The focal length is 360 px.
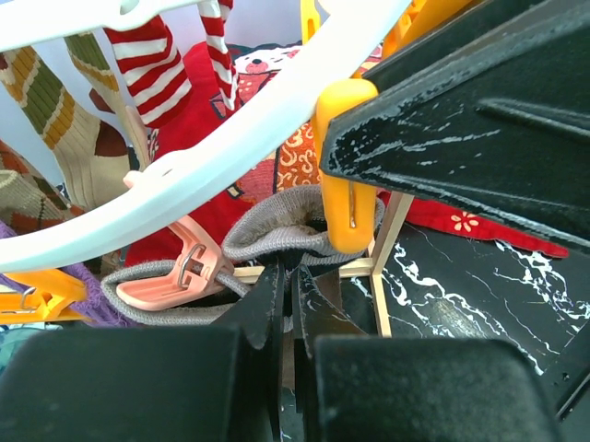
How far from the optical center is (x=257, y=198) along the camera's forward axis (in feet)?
1.54

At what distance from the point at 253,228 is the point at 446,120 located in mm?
84

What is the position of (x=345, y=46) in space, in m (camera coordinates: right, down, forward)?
(0.011, -0.042, 0.084)

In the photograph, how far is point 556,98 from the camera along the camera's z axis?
0.237ft

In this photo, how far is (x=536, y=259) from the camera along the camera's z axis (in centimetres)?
52.3

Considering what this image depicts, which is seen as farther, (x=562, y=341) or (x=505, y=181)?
(x=562, y=341)

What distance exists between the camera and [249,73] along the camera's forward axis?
50.2cm

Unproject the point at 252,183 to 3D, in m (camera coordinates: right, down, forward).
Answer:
(-0.056, -0.052, 0.458)

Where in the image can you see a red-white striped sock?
(152, 64)

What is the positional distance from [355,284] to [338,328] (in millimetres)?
444

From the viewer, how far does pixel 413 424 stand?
34mm

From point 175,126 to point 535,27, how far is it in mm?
474

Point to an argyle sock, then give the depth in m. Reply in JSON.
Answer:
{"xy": [64, 120], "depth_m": 0.338}

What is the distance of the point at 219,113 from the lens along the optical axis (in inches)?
18.78

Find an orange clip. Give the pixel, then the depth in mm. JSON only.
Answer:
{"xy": [349, 214], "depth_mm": 102}

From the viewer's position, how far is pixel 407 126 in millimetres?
79

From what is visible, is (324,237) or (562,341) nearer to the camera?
(324,237)

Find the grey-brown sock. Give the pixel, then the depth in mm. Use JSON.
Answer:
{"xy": [286, 221], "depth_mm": 142}

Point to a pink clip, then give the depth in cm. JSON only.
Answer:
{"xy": [175, 281], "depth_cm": 14.4}

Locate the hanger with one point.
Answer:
(277, 101)

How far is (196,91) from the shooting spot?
0.50 metres

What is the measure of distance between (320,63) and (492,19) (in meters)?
0.05

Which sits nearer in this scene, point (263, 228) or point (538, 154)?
point (538, 154)
